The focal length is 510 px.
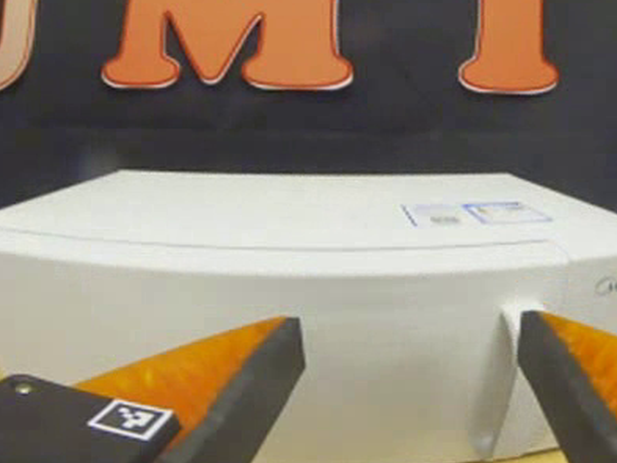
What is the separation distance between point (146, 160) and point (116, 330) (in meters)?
0.504

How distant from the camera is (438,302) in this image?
193 millimetres

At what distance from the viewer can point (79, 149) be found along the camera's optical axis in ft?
2.200

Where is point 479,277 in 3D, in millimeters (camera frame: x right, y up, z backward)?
(66, -22, -189)

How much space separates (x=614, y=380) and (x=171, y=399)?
3.72 inches

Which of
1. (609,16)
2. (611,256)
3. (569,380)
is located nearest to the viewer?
(569,380)

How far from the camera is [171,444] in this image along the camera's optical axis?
83mm

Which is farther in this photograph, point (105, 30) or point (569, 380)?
point (105, 30)

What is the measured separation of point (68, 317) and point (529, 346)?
0.183 meters

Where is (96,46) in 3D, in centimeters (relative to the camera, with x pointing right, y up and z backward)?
(-31.2, 27.6, -62.5)

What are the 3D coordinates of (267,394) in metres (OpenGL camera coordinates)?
(-0.011, -0.047, -0.122)

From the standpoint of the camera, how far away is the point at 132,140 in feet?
2.164

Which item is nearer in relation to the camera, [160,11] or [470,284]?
[470,284]

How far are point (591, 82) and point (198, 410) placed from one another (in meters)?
0.654

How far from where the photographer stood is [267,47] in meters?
0.604

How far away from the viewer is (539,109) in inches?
22.50

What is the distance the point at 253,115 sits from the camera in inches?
24.77

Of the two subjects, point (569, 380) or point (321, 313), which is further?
point (321, 313)

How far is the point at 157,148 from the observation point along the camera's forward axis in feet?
2.157

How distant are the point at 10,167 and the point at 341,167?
514mm

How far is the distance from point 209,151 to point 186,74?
12.0cm

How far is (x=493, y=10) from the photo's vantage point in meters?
0.553

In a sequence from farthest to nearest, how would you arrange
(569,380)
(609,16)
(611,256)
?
(609,16) → (611,256) → (569,380)
